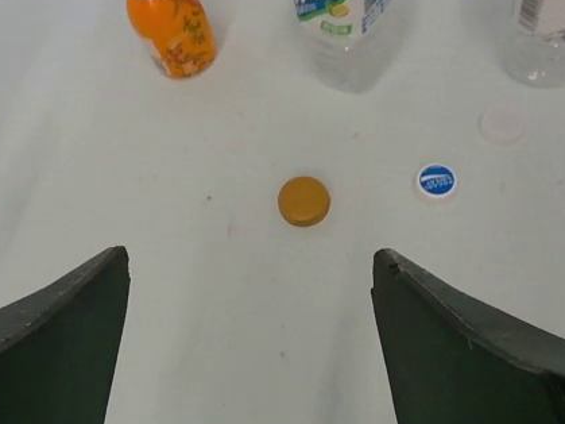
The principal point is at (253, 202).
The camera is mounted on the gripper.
Measured from the camera, what are the coordinates of the squat orange bottle along x forward, y right, z down? Please use centimetres.
(44.1, -7.5, -16.2)
